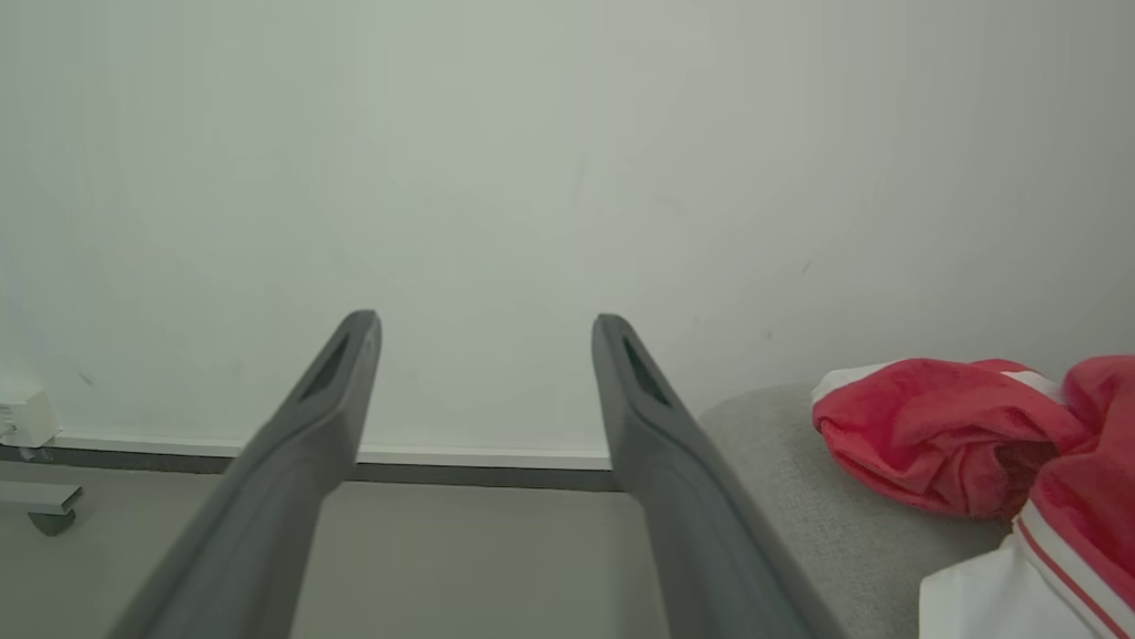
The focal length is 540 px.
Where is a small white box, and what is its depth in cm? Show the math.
Pixel: (20, 410)
Endpoints: (13, 392), (32, 446)
Size in pixels = √((32 - 13)² + (446 - 392)²) = 57 px
Physical size ≈ 9.6 cm
Distance = focal length × physical size / size in pixels = 540 × 9.6 / 57 = 90.9 cm
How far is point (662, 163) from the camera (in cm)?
61.6
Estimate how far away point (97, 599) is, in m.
0.696
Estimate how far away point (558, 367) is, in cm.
74.1
